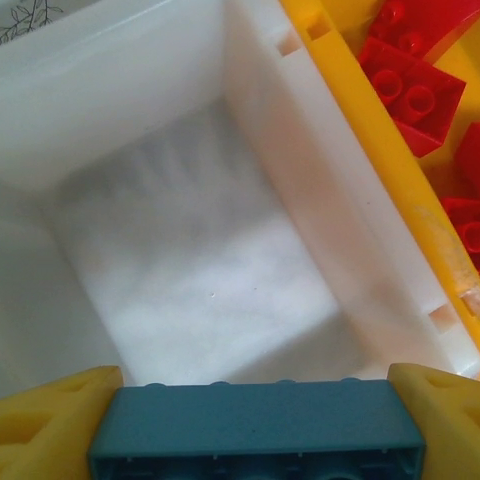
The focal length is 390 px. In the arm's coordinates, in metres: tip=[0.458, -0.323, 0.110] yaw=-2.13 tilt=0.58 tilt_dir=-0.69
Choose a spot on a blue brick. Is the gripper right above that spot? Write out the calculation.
Blue brick: pixel (256, 436)
Spot straight below the gripper: (255, 383)
Offset right in the image: about -0.002 m
Offset up in the image: about -0.002 m
Image right, in the arm's axes = (cos(yaw), sin(yaw)) = (cos(-2.13), sin(-2.13)) = (-0.531, -0.848)
Image up, in the arm's axes = (-sin(yaw), cos(yaw)) = (0.848, -0.531)
Move = offset right * image right + offset up * image up = -0.002 * (-0.531, -0.848) + (-0.002) * (0.848, -0.531) = (-0.001, 0.003) m
Target = tip + move = (0.458, -0.323) + (-0.001, 0.003) = (0.457, -0.320) m
Distance to move = sqrt((-0.001)^2 + 0.003^2) = 0.003 m
Lined up (within 0.02 m)? 0.003 < 0.02, so yes
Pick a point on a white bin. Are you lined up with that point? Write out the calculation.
White bin: pixel (124, 101)
Spot straight below the gripper: (255, 383)
Offset right in the image: about -0.044 m
Offset up in the image: about 0.093 m
Image right, in the arm's axes = (cos(yaw), sin(yaw)) = (cos(-2.13), sin(-2.13)) = (-0.531, -0.848)
Image up, in the arm's axes = (-sin(yaw), cos(yaw)) = (0.848, -0.531)
Move = offset right * image right + offset up * image up = -0.044 * (-0.531, -0.848) + 0.093 * (0.848, -0.531) = (0.102, -0.012) m
Target = tip + move = (0.458, -0.323) + (0.102, -0.012) = (0.560, -0.335) m
Distance to move = sqrt(0.102^2 + (-0.012)^2) = 0.103 m
Lined up (within 0.02 m)? 0.103 >= 0.02, so no
